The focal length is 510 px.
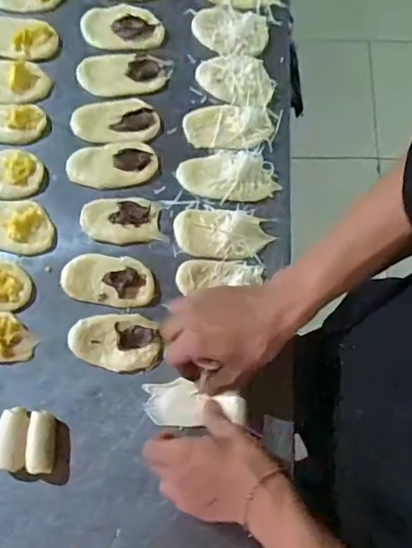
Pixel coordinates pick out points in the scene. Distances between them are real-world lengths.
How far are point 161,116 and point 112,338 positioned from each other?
0.882 feet

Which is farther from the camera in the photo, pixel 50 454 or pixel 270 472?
pixel 50 454

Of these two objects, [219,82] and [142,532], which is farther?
[219,82]

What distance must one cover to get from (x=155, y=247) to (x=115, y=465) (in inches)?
9.28

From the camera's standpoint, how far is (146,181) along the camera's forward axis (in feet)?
1.97

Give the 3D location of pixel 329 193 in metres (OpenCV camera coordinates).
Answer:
(0.357, -0.223, 1.554)

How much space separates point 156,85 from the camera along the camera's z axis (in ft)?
2.11

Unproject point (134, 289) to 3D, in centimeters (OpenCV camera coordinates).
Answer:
(-7.7, 1.9, 55.1)

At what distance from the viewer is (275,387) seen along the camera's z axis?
522 mm

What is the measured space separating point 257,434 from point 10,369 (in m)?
0.27

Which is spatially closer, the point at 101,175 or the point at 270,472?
the point at 270,472

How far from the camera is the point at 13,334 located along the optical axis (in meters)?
0.53

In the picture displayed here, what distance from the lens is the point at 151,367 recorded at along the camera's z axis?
0.53 meters

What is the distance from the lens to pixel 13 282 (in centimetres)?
54.3

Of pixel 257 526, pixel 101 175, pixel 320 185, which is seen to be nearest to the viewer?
pixel 257 526

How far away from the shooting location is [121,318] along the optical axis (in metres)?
0.54

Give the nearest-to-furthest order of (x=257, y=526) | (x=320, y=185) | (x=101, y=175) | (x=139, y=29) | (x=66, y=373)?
1. (x=257, y=526)
2. (x=66, y=373)
3. (x=101, y=175)
4. (x=139, y=29)
5. (x=320, y=185)

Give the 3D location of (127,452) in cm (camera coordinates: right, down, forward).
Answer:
(-8.0, 18.3, 50.1)

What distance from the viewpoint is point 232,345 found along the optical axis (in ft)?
1.44

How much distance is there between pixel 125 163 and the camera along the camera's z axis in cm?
60.1

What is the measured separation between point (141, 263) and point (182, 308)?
0.10 m

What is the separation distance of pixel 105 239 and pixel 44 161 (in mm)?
122

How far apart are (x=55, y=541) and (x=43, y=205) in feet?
1.17
